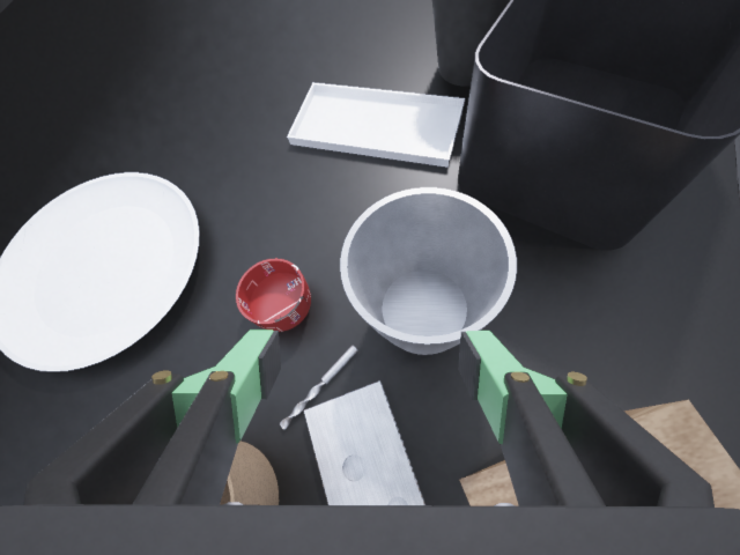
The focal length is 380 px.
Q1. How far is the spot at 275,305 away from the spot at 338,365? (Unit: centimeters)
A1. 6.8 cm

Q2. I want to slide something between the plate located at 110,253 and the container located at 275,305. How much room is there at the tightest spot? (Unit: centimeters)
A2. 5.0 cm

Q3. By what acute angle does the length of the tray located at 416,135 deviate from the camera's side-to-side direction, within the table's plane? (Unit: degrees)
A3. 16 deg

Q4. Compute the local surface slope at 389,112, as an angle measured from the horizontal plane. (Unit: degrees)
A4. 0 deg

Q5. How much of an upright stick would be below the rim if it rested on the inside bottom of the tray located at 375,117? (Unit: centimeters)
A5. 0.8 cm

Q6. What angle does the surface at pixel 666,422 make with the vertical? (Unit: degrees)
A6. 57 deg

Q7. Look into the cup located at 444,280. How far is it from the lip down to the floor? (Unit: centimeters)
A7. 7.9 cm

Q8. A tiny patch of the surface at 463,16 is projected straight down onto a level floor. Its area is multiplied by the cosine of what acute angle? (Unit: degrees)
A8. 82 deg

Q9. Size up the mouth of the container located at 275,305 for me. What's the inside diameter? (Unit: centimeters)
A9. 4.7 cm

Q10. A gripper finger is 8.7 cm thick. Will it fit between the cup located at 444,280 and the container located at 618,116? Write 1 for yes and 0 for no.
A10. 0

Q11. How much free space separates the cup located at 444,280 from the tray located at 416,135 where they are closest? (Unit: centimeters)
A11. 9.6 cm

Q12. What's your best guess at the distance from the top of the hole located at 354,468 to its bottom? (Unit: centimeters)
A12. 0.4 cm

